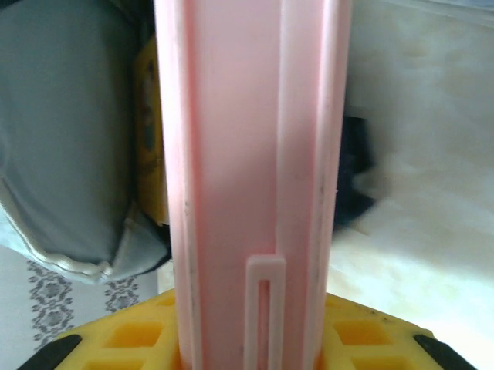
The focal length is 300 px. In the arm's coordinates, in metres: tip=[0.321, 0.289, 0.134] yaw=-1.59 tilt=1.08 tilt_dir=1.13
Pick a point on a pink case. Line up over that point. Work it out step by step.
Pink case: pixel (252, 69)
Where the gripper would land: (452, 247)
Gap right in the picture ≈ 0.034 m, ignoring height (the point only appears left of the landing spot because of the viewpoint)
Gap up in the picture ≈ 0.058 m
Picture right, in the arm's axes = (cos(yaw), sin(yaw)) = (cos(-1.59), sin(-1.59)) = (-0.019, -1.000)
Picture up, in the arm's axes = (-sin(yaw), cos(yaw)) = (1.000, -0.019)
Move = gap right × picture right + gap up × picture up = 0.034 × (-0.019, -1.000) + 0.058 × (1.000, -0.019) = (0.057, -0.035) m
New position = tip + move = (0.321, 0.289) + (0.057, -0.035) = (0.378, 0.254) m
Length of the move = √(0.057² + (-0.035)²) = 0.067 m
Lined up already (within 0.02 m)? 0.067 ≥ 0.02, so no
